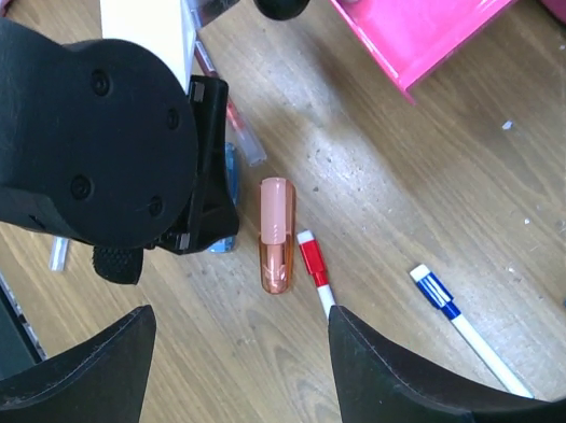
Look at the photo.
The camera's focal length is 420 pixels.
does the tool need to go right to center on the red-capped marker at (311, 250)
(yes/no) Yes
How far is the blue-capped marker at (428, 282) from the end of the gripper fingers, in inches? The blue-capped marker at (428, 282) is located 7.0 in from the end effector's fingertips.
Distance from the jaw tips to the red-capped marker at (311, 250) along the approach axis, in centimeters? The axial distance from the jaws to the red-capped marker at (311, 250) is 12.0 cm.
